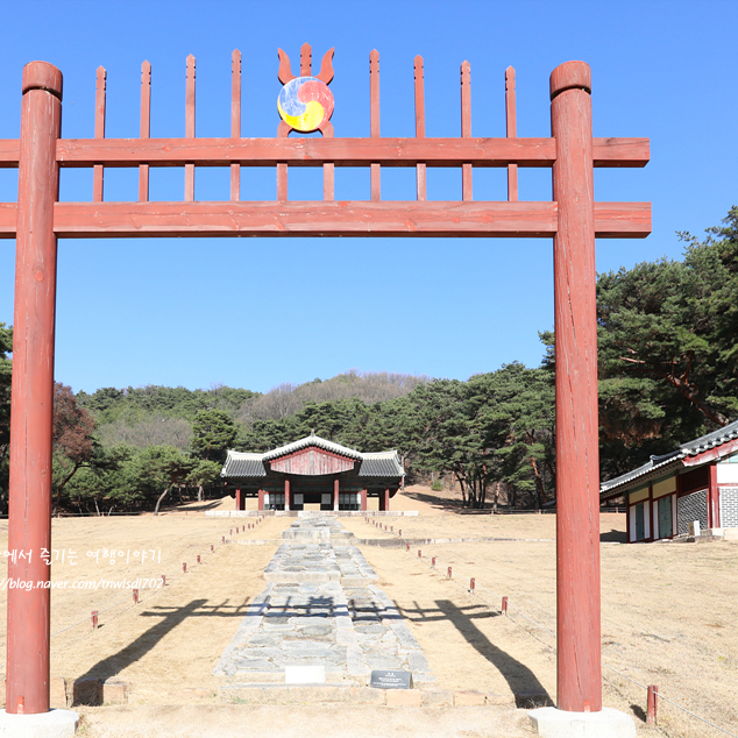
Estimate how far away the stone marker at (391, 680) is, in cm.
639.8
